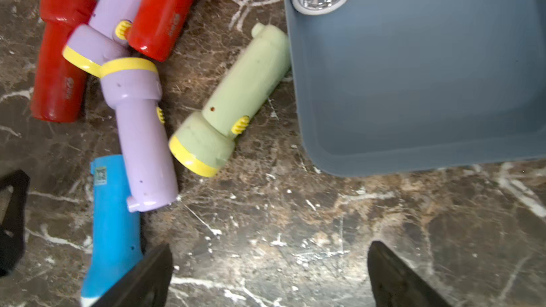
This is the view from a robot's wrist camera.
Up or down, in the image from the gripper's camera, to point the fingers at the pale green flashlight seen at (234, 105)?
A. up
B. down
A. up
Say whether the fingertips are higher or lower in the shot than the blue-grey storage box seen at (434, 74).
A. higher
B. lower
B. lower
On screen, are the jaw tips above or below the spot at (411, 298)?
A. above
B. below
A. above
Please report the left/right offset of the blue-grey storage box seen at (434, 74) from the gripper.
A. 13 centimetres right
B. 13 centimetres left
A. 13 centimetres right
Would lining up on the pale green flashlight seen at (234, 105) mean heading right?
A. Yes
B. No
B. No
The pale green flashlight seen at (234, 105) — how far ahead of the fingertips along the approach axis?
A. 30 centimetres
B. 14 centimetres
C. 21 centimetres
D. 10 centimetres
D. 10 centimetres
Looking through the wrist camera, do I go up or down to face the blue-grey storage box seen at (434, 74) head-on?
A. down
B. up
B. up
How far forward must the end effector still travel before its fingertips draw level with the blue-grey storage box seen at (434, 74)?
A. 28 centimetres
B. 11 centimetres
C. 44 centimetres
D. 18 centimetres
B. 11 centimetres
